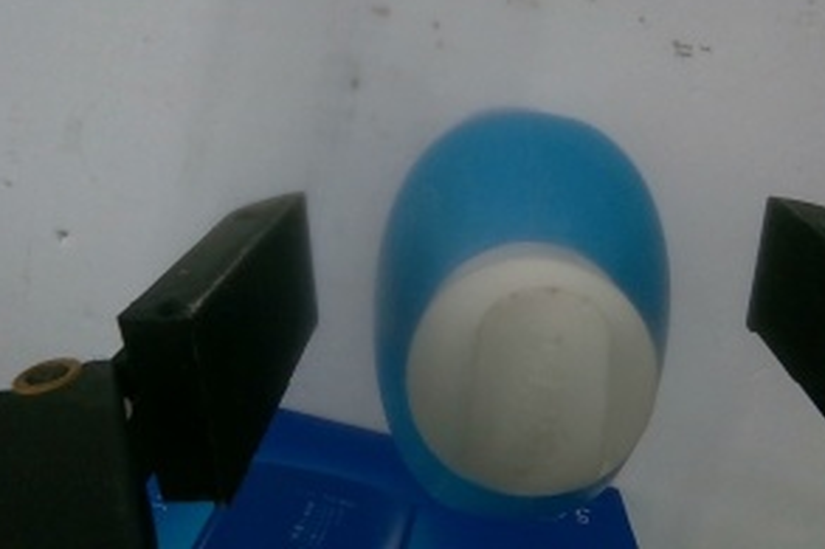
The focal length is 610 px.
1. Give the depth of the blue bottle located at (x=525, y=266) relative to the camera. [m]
Roughly 0.08 m.
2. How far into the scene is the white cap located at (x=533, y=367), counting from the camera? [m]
Estimated at 0.08 m.
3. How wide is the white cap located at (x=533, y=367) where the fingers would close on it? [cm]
Approximately 3 cm.
